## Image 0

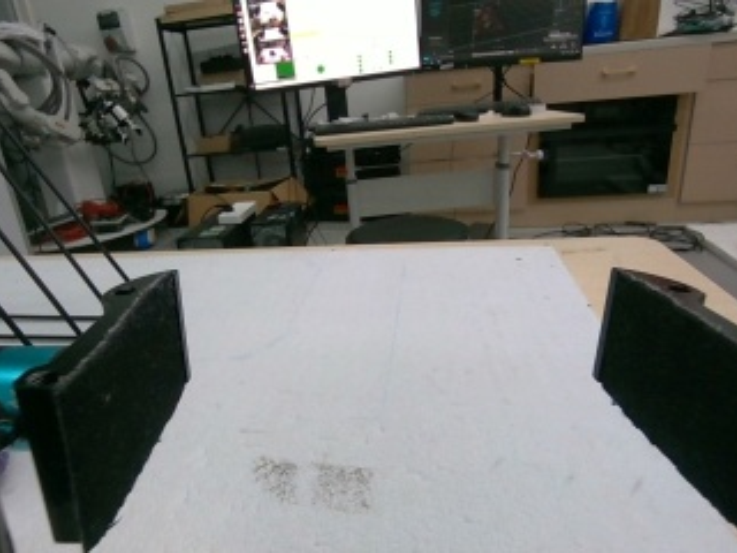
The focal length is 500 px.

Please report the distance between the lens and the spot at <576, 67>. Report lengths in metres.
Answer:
2.31 m.
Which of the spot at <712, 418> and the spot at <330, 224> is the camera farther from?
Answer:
The spot at <330, 224>.
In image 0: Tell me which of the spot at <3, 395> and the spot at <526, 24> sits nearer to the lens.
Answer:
The spot at <3, 395>.
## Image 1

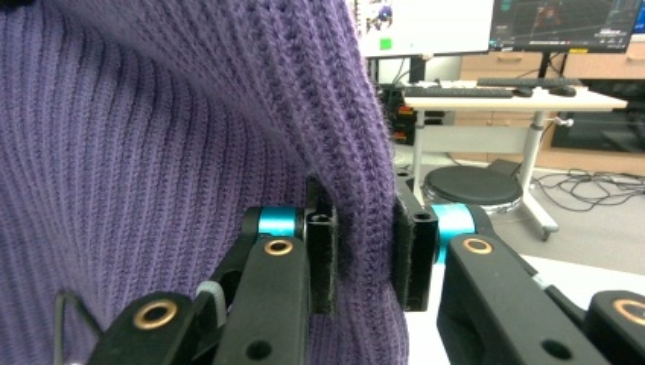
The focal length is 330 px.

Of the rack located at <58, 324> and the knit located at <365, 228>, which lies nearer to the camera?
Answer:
The knit.
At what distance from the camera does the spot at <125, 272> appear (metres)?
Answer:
0.14 m.
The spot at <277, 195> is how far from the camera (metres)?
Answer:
0.11 m.
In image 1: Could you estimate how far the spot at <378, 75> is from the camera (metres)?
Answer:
3.06 m.
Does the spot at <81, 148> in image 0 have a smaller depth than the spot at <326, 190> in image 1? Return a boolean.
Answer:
False
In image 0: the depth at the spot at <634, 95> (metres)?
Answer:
2.33 m.
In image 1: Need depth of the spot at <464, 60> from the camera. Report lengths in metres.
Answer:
2.25 m.
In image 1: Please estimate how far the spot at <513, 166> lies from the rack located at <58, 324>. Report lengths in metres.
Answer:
2.30 m.
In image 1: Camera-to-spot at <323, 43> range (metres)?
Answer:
0.08 m.
